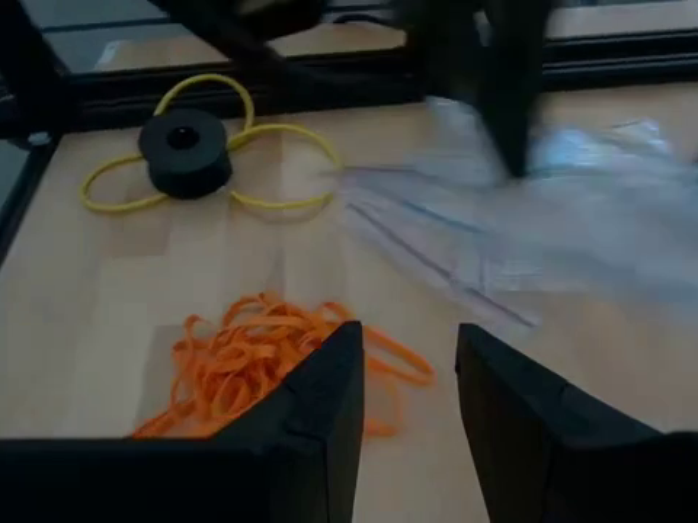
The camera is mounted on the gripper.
**Please report the left/right offset of the black spool from the gripper. [centimetres]**
left 15

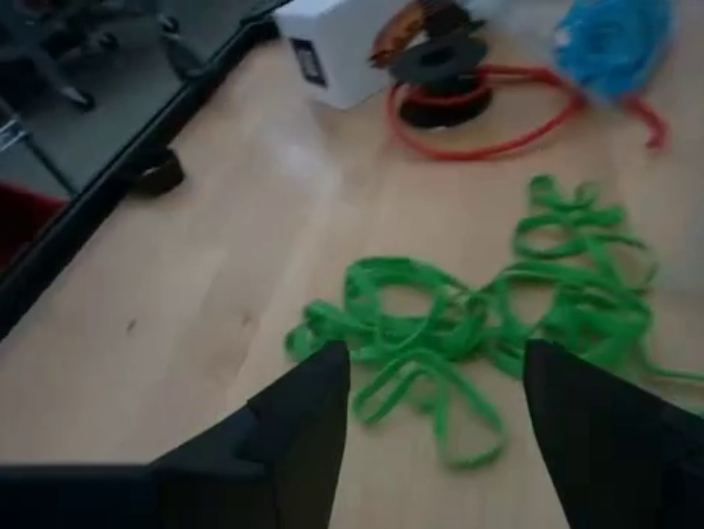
**Please report the left/right offset of the white box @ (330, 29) from the gripper. [centimetres]**
left 6

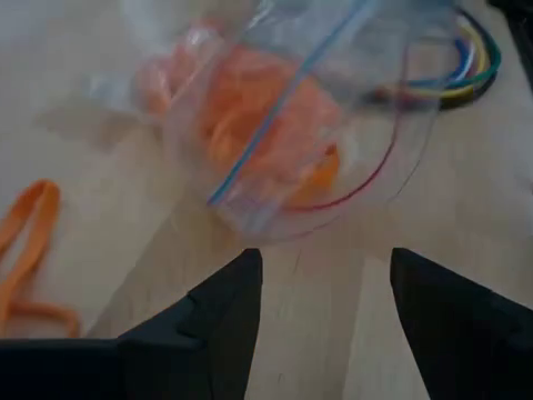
**Please report the left/right offset of the narrow orange strip from the gripper. [centimetres]**
left 12

